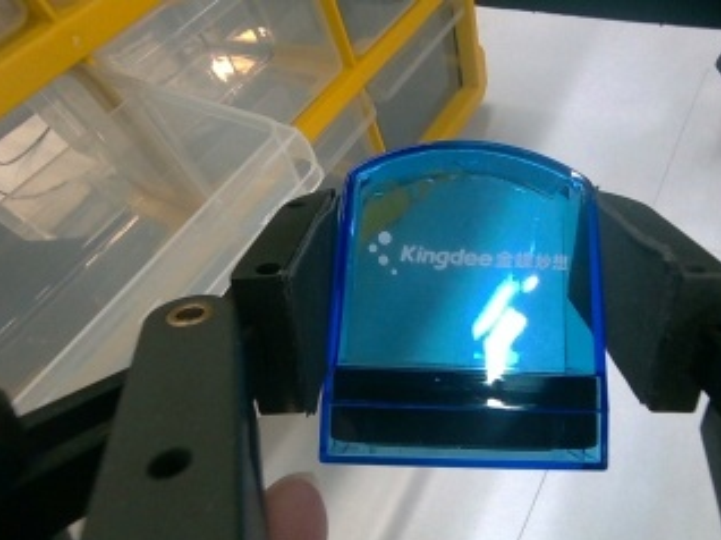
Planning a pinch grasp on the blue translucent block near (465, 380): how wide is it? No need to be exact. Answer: roughly 0.05 m
